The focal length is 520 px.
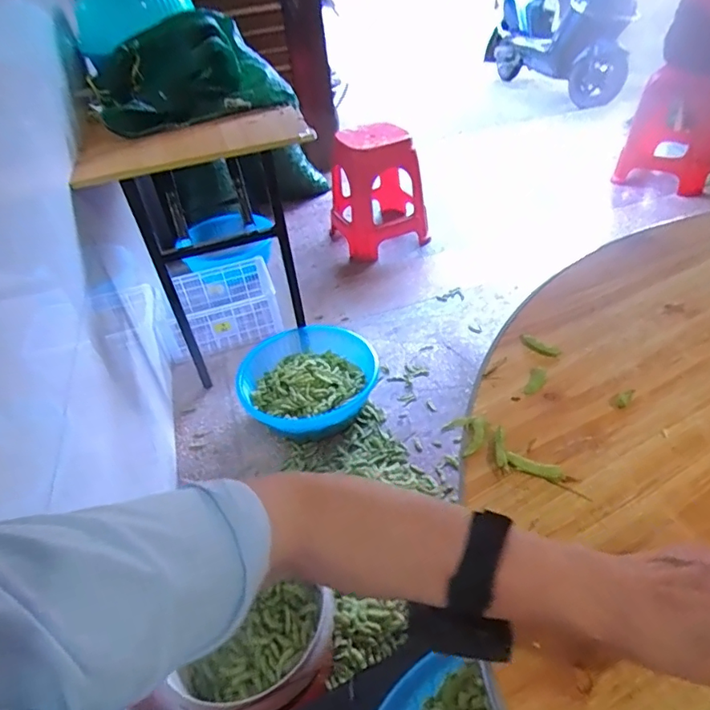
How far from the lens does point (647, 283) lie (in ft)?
2.30

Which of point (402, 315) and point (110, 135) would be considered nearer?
point (110, 135)

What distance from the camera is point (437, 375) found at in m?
1.71

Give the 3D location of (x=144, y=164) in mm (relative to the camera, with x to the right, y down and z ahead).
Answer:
(-516, -467, 1273)

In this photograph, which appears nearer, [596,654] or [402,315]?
[596,654]

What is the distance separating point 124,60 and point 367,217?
1186mm

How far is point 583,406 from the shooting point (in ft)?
1.79

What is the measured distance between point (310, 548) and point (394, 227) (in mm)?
2034

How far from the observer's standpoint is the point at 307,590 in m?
0.95

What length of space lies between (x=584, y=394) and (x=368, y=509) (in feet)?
1.07

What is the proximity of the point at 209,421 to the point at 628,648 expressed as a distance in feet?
5.09

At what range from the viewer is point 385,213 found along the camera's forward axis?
2.49 m

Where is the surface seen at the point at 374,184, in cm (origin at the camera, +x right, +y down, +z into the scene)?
(8.4, -75.0, 228.2)

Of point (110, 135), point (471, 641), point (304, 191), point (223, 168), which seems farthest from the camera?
point (304, 191)

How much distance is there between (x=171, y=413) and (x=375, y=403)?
2.627ft

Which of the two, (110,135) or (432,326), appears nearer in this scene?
(110,135)

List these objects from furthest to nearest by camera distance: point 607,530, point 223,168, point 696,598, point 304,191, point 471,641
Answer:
point 304,191, point 223,168, point 607,530, point 471,641, point 696,598

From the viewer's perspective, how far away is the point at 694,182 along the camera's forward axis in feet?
7.77

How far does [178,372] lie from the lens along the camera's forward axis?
1.87m

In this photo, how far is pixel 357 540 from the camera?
340 millimetres

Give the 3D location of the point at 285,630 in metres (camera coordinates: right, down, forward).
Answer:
(-0.123, 0.488, 0.914)

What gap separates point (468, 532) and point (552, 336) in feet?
1.21

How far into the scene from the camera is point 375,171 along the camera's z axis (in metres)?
2.18
